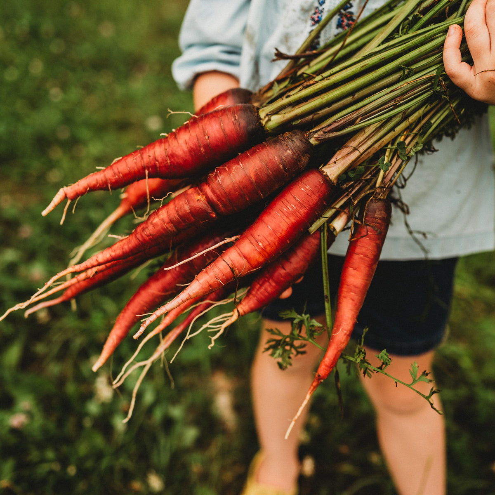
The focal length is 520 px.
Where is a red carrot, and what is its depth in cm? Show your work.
Position in the image: (214, 196)
Edge pixels: (56, 277), (309, 144)
Span in the image = √((309 - 56)² + (277 - 144)²) = 286 px
Physical span ≈ 17.9 cm
Depth = focal length × physical span / span in the image = 520 × 17.9 / 286 = 32.5 cm
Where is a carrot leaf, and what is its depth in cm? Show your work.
Position in the image: (293, 338)
Edge pixels: (272, 357), (313, 319)
Span in the image = √((313 - 272)² + (357 - 319)²) = 56 px
Physical span ≈ 3.6 cm
Depth = focal length × physical span / span in the image = 520 × 3.6 / 56 = 33.4 cm
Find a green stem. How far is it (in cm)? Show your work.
Position in the image: (350, 86)
Edge pixels: (264, 121), (444, 29)
Span in the image = √((444 - 264)² + (121 - 29)²) = 202 px
Physical span ≈ 12.1 cm
Depth = focal length × physical span / span in the image = 520 × 12.1 / 202 = 31.1 cm
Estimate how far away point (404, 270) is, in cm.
38.4
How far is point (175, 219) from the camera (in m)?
0.340
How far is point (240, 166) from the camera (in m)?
0.323
